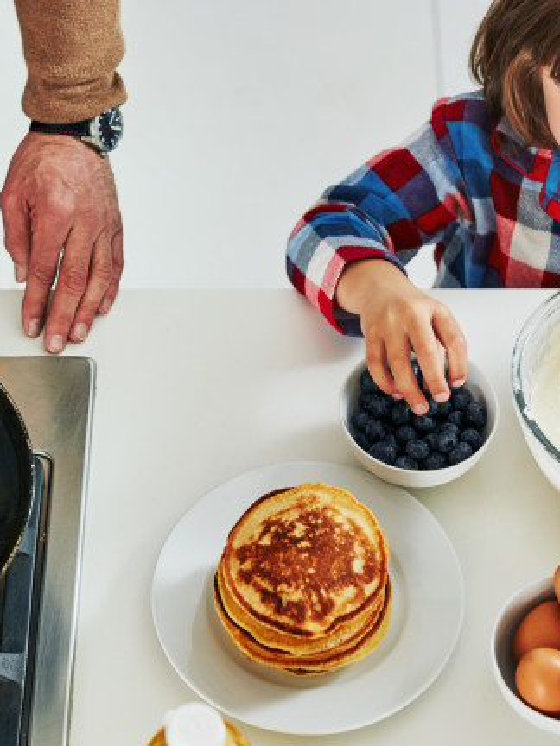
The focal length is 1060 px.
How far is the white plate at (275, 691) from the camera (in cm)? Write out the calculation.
Edge pixels: (151, 598), (464, 598)
Actual span ~ 29.2 cm
Span in the image = 464 - 151 = 313 px
Distance from the camera = focal length * actual span / span in the image = 1060 * 29.2 / 313 = 98.9 cm
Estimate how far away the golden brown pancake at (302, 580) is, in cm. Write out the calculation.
Edge pixels: (303, 482), (302, 676)
Actual span ~ 17.0 cm
Span in the image = sqrt((303 - 302)**2 + (676 - 482)**2) = 194 px
Distance from the camera = focal length * actual span / span in the image = 1060 * 17.0 / 194 = 92.9 cm
